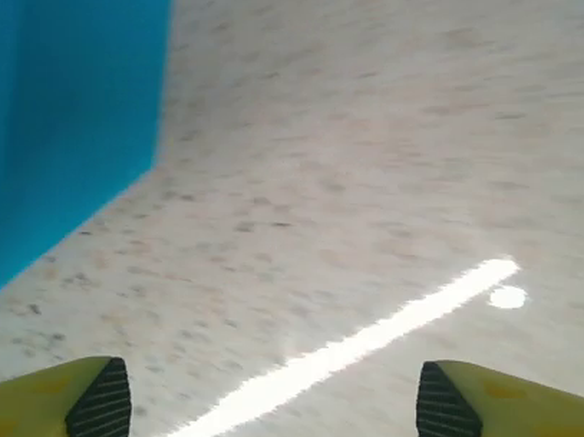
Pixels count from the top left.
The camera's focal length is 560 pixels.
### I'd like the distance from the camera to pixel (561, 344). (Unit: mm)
209 millimetres, roughly.

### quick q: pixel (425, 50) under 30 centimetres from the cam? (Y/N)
Y

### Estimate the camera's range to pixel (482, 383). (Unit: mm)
The camera is 82 millimetres from pixel (482, 383).

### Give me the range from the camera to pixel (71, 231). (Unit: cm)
Around 17.2 centimetres.

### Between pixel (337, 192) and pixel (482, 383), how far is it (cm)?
10.8 centimetres

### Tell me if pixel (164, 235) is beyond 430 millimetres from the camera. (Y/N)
N

